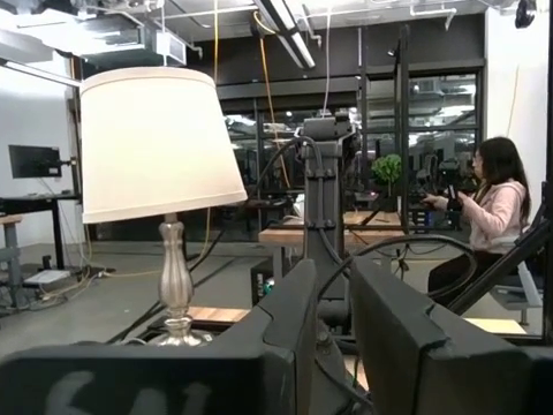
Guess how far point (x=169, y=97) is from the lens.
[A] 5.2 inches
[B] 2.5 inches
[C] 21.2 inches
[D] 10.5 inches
[C]

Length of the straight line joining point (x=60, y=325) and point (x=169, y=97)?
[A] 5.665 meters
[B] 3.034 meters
[B]

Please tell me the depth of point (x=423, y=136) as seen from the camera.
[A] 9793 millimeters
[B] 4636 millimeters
[B]

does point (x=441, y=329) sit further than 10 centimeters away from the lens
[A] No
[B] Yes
[A]

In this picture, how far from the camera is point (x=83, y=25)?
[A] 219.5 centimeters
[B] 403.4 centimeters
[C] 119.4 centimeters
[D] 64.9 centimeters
[B]

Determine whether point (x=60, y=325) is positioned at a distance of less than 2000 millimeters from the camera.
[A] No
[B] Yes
[A]

